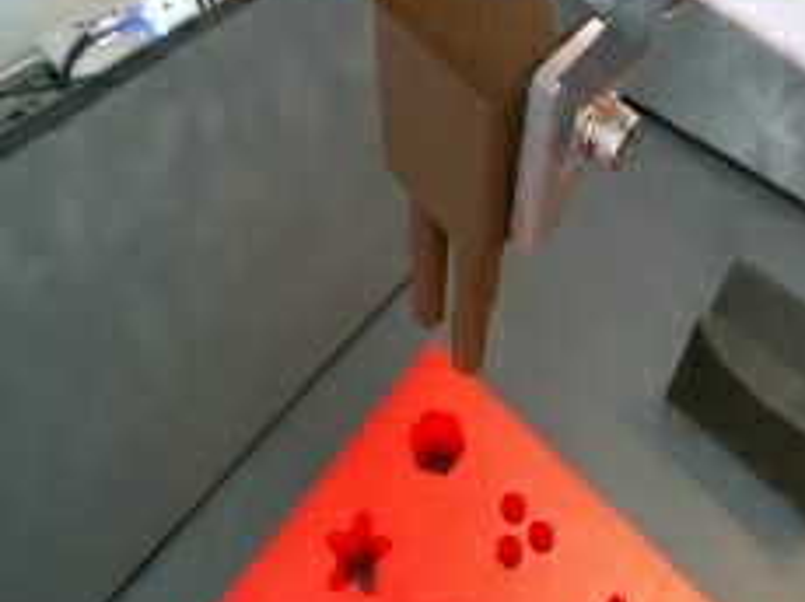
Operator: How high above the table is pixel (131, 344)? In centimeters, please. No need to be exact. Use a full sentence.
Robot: Pixel (131, 344) is 8 cm above the table.
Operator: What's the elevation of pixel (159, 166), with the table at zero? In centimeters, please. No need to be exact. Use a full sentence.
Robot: Measured up from the table, pixel (159, 166) is at 13 cm.
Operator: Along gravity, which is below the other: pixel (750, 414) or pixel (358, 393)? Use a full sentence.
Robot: Of pixel (750, 414) and pixel (358, 393), pixel (358, 393) is lower.
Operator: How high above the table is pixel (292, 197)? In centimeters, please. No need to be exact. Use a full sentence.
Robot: Pixel (292, 197) is 8 cm above the table.
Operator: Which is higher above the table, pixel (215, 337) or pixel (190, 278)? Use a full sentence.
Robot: Of pixel (215, 337) and pixel (190, 278), pixel (190, 278) is higher.
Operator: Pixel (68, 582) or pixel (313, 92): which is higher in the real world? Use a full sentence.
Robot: The one that's higher is pixel (313, 92).
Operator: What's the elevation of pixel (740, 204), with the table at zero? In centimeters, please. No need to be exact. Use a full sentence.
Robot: Relative to the table, the height of pixel (740, 204) is 0 cm.
